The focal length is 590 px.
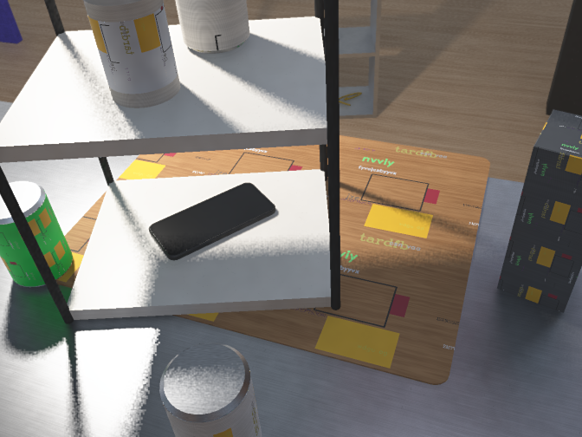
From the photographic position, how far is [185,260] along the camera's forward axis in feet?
2.31

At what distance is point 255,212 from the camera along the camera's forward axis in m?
0.75

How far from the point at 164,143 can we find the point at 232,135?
0.06 metres

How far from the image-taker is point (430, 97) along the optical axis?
2613mm

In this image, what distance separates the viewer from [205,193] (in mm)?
798

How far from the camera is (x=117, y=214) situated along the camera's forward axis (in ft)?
2.55

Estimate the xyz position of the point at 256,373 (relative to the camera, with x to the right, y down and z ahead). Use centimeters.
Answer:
(-3.5, 15.9, 60.3)

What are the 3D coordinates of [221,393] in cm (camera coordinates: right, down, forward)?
(-5.5, 13.8, 46.3)

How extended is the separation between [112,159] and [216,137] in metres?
0.45

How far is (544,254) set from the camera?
1.978ft

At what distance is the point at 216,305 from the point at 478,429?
29.7cm

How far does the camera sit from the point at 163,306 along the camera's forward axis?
0.66 meters

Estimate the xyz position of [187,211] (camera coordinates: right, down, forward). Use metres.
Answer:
(-0.134, -0.010, 0.761)

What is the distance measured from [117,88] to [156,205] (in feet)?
0.88

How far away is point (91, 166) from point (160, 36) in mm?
431

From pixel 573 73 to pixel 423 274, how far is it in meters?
1.98

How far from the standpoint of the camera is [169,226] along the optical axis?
740 millimetres

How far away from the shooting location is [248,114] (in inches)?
20.74
